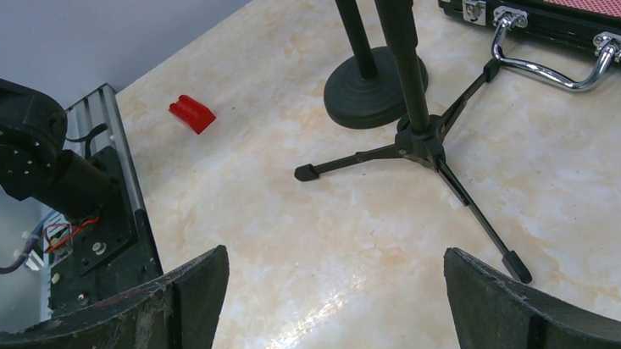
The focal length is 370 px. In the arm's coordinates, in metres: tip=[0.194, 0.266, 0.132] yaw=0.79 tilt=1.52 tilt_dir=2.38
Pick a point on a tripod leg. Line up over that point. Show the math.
Tripod leg: pixel (307, 173)
Going straight down, the gripper lands at: (397, 342)
Gap right in the image: about -0.069 m
Gap up in the image: about 0.154 m
Image right, in the arm's axes = (cos(yaw), sin(yaw)) = (cos(0.79), sin(0.79)) = (0.704, 0.710)
Image up, in the arm's axes = (-sin(yaw), cos(yaw)) = (-0.710, 0.704)
Move = gap right * image right + gap up * image up = -0.069 * (0.704, 0.710) + 0.154 * (-0.710, 0.704) = (-0.158, 0.059) m
New position = tip + move = (0.194, 0.266) + (-0.158, 0.059) = (0.036, 0.325) m
Distance to move = sqrt((-0.158)^2 + 0.059^2) = 0.169 m
Already lined up (within 0.02 m)? 0.169 >= 0.02, so no
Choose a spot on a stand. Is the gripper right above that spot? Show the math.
Stand: pixel (421, 135)
Going straight down, the gripper lands at: (397, 342)
Gap right in the image: about 0.039 m
Gap up in the image: about 0.132 m
Image right, in the arm's axes = (cos(yaw), sin(yaw)) = (cos(0.79), sin(0.79)) = (0.704, 0.710)
Image up, in the arm's axes = (-sin(yaw), cos(yaw)) = (-0.710, 0.704)
Move = gap right * image right + gap up * image up = 0.039 * (0.704, 0.710) + 0.132 * (-0.710, 0.704) = (-0.066, 0.121) m
New position = tip + move = (0.194, 0.266) + (-0.066, 0.121) = (0.128, 0.387) m
Distance to move = sqrt((-0.066)^2 + 0.121^2) = 0.138 m
Lined up (within 0.02 m)? 0.138 >= 0.02, so no
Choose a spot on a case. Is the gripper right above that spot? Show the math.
Case: pixel (606, 29)
Going straight down, the gripper lands at: (397, 342)
Gap right in the image: about 0.190 m
Gap up in the image: about 0.202 m
Image right, in the arm's axes = (cos(yaw), sin(yaw)) = (cos(0.79), sin(0.79)) = (0.704, 0.710)
Image up, in the arm's axes = (-sin(yaw), cos(yaw)) = (-0.710, 0.704)
Move = gap right * image right + gap up * image up = 0.190 * (0.704, 0.710) + 0.202 * (-0.710, 0.704) = (-0.010, 0.277) m
New position = tip + move = (0.194, 0.266) + (-0.010, 0.277) = (0.184, 0.543) m
Distance to move = sqrt((-0.010)^2 + 0.277^2) = 0.277 m
Lined up (within 0.02 m)? 0.277 >= 0.02, so no
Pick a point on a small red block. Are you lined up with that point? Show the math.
Small red block: pixel (187, 109)
Going straight down, the gripper lands at: (397, 342)
Gap right in the image: about -0.236 m
Gap up in the image: about 0.297 m
Image right, in the arm's axes = (cos(yaw), sin(yaw)) = (cos(0.79), sin(0.79)) = (0.704, 0.710)
Image up, in the arm's axes = (-sin(yaw), cos(yaw)) = (-0.710, 0.704)
Move = gap right * image right + gap up * image up = -0.236 * (0.704, 0.710) + 0.297 * (-0.710, 0.704) = (-0.377, 0.042) m
New position = tip + move = (0.194, 0.266) + (-0.377, 0.042) = (-0.183, 0.308) m
Distance to move = sqrt((-0.377)^2 + 0.042^2) = 0.379 m
Lined up (within 0.02 m)? 0.379 >= 0.02, so no
